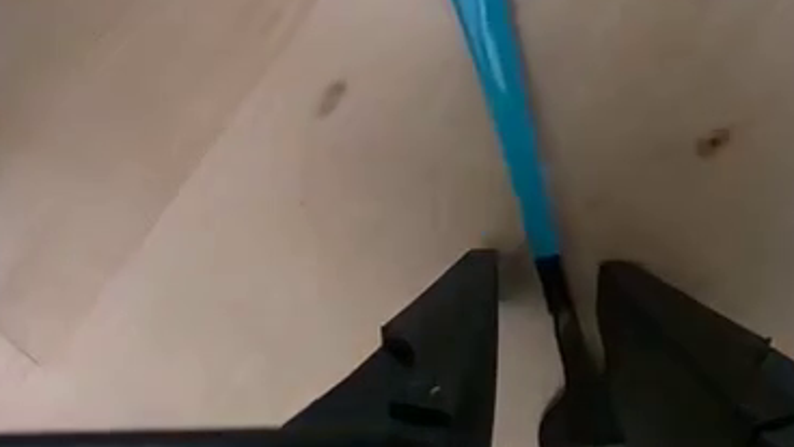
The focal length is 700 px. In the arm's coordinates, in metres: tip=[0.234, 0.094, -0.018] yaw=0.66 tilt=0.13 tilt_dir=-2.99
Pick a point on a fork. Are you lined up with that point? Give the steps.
Fork: at (553, 301)
Spot straight below the gripper: (560, 299)
Gap right in the picture ≈ 0.000 m
Gap up in the picture ≈ 0.003 m
Picture right, in the arm's axes = (cos(yaw), sin(yaw)) = (cos(0.66), sin(0.66)) = (0.790, 0.613)
Picture up, in the arm's axes = (-sin(yaw), cos(yaw)) = (-0.613, 0.790)
Move = gap right × picture right + gap up × picture up = 0.000 × (0.790, 0.613) + 0.003 × (-0.613, 0.790) = (-0.002, 0.002) m
Goal = tip + move = (0.234, 0.094) + (-0.002, 0.002) = (0.232, 0.096) m
Distance to move = √((-0.002)² + 0.002²) = 0.003 m
Lined up (within 0.02 m)? 0.003 < 0.02, so yes
